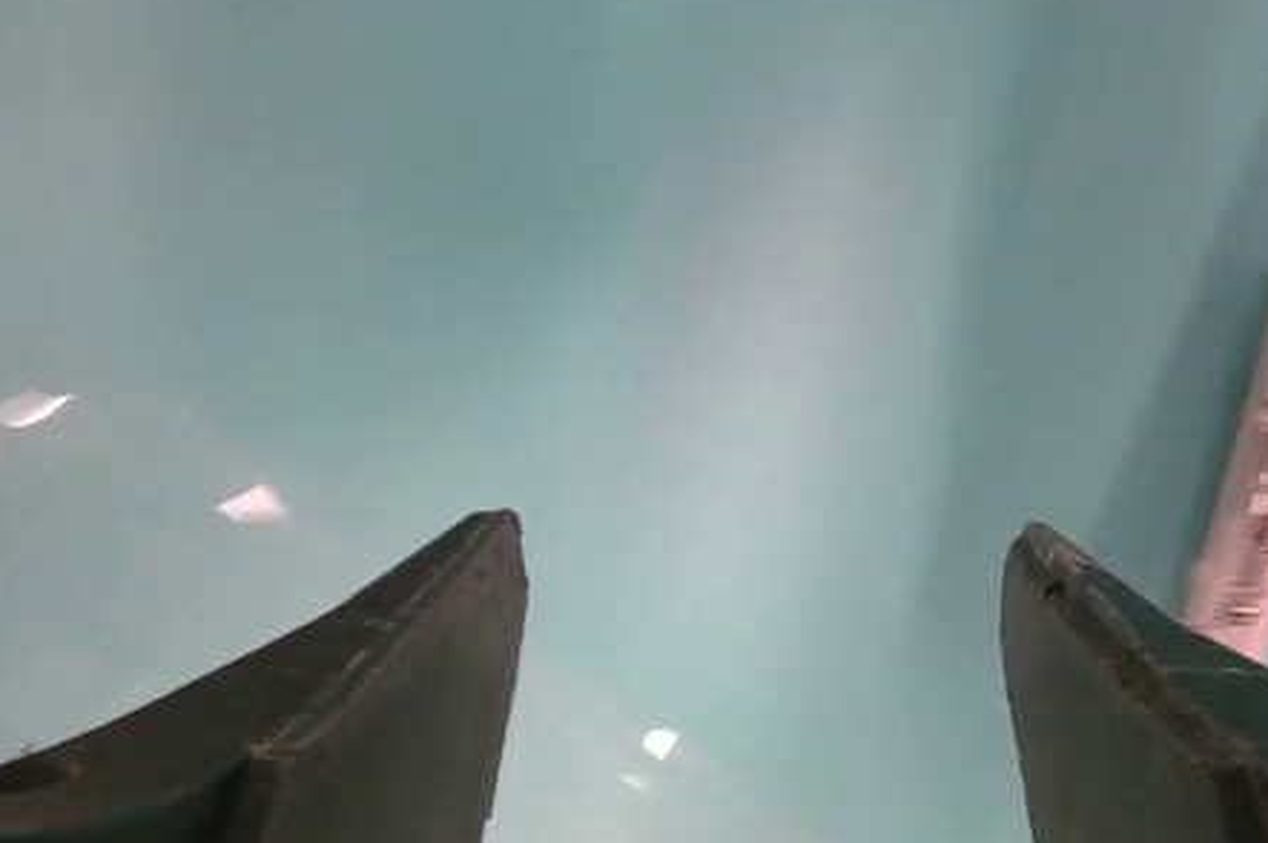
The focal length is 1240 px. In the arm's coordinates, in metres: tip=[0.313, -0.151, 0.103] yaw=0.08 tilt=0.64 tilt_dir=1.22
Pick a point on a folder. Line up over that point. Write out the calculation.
Folder: pixel (664, 136)
Spot straight below the gripper: (610, 363)
Gap right in the image ~ 0.010 m
Gap up in the image ~ 0.041 m
Image right, in the arm's axes = (cos(yaw), sin(yaw)) = (cos(0.08), sin(0.08)) = (0.997, 0.080)
Image up, in the arm's axes = (-sin(yaw), cos(yaw)) = (-0.080, 0.997)
Move = gap right * image right + gap up * image up = 0.010 * (0.997, 0.080) + 0.041 * (-0.080, 0.997) = (0.007, 0.042) m
Goal = tip + move = (0.313, -0.151) + (0.007, 0.042) = (0.320, -0.109) m
Distance to move = sqrt(0.007**2 + 0.042**2) = 0.043 m
Already lined up (within 0.02 m)? 0.043 >= 0.02, so no
